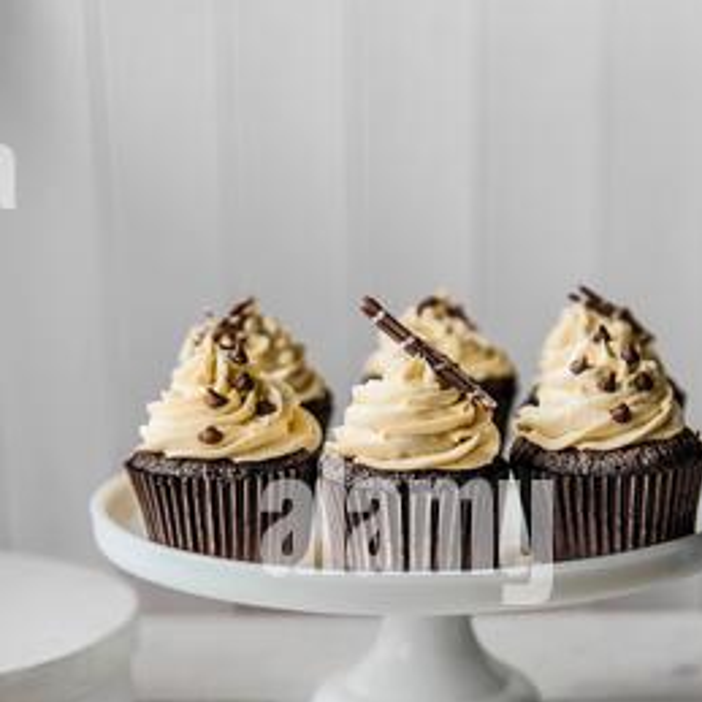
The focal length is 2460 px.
Please, the length of the dark brown cupcake liner at (x=410, y=519) in millimeters? Answer in JSON. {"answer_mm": 64}
Please, the length of the chocolate cupcake at (x=605, y=440) in millimeters? Answer in JSON. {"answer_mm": 96}
Check whether the width of the chocolate cupcake at (x=605, y=440) is under 100 mm. Answer in JSON. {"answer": true}
the depth at the chocolate cupcake at (x=605, y=440) in millimeters? Answer in JSON. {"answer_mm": 893}
How much is the width of the white frosting swirl at (x=226, y=413) in millimeters? Answer in JSON. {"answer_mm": 63}
